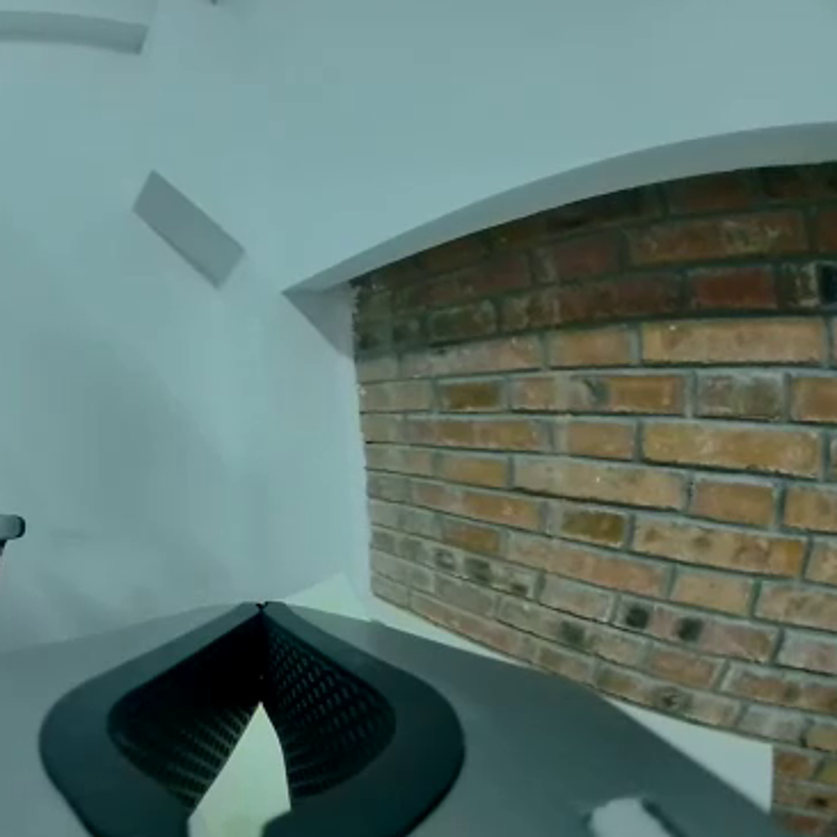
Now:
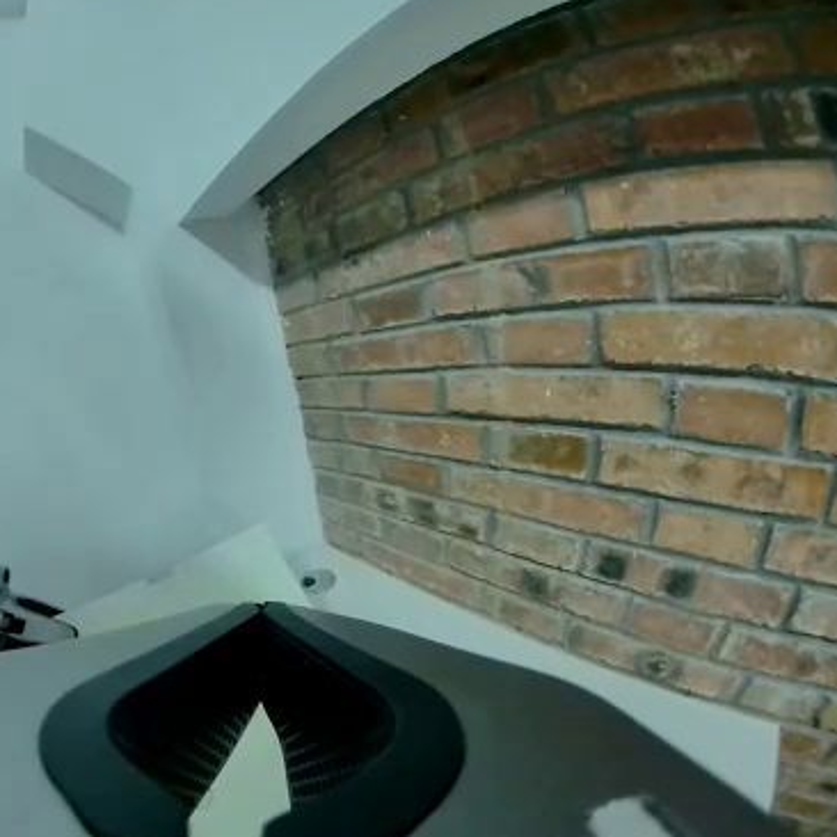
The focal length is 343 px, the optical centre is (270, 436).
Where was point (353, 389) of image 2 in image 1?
[424, 459]
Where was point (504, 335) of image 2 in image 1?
[567, 430]
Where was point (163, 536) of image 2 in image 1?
[220, 578]
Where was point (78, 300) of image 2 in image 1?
[171, 345]
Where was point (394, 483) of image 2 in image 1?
[453, 544]
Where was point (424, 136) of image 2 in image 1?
[520, 260]
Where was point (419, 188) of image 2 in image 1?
[510, 302]
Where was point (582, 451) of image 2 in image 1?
[620, 526]
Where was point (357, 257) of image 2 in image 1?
[445, 348]
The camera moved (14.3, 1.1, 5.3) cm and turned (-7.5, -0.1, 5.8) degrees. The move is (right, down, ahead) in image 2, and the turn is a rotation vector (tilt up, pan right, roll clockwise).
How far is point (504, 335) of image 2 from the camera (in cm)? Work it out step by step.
In image 1: (567, 430)
Lens distortion: too large to triangulate
Estimated depth ≈ 31.4 cm
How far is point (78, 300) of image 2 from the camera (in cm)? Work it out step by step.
In image 1: (171, 345)
Lens distortion: too large to triangulate
Estimated depth ≈ 57.4 cm
